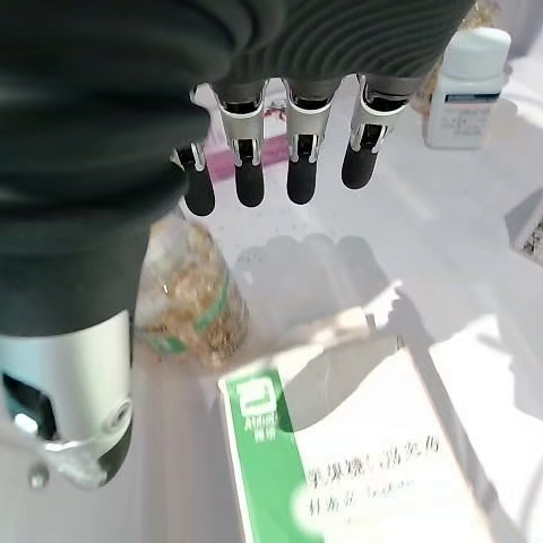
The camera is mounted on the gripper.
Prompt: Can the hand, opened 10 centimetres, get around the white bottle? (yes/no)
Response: Yes

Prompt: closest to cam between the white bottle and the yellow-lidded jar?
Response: yellow-lidded jar

